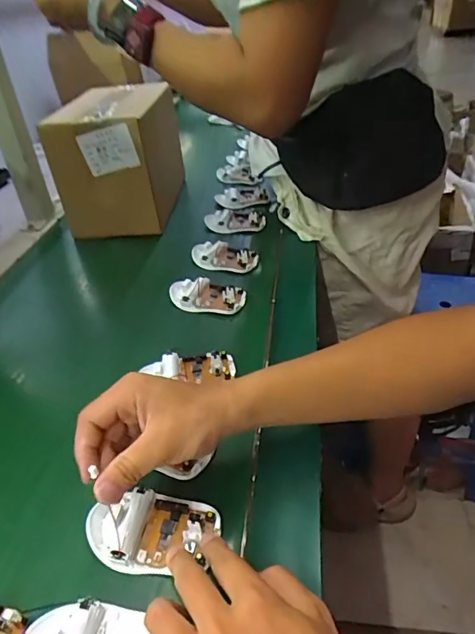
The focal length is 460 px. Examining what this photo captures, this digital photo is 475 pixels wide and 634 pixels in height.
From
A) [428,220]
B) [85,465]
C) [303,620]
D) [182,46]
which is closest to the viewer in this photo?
[303,620]

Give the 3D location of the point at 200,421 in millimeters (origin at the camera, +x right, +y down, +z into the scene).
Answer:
(-26, 73, 322)

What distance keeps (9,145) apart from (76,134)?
6.36 inches

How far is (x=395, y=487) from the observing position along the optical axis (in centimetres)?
108.6

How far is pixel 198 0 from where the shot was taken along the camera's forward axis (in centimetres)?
70.9

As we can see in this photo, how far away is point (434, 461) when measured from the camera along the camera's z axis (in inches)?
44.41

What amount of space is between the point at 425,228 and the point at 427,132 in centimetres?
14.0

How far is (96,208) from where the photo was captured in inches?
28.59

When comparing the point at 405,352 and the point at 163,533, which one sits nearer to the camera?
the point at 163,533

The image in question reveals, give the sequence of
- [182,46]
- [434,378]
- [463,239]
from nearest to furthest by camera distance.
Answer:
1. [434,378]
2. [182,46]
3. [463,239]

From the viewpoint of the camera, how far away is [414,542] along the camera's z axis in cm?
108.5

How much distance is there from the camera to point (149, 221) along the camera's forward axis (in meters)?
0.737

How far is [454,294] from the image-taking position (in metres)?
1.126

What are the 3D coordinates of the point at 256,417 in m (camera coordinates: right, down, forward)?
(0.014, 0.074, 0.341)

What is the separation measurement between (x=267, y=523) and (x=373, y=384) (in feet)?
0.446

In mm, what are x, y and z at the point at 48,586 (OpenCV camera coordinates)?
(-292, 417, 715)

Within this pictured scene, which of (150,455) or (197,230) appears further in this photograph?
(197,230)

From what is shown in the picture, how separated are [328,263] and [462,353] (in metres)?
0.377

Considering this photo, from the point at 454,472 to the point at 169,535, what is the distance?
101.3 cm

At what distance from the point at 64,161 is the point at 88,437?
0.505 meters

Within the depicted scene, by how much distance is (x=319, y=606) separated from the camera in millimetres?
268

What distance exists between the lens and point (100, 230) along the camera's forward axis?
2.450 ft

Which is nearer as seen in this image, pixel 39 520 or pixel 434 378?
pixel 434 378
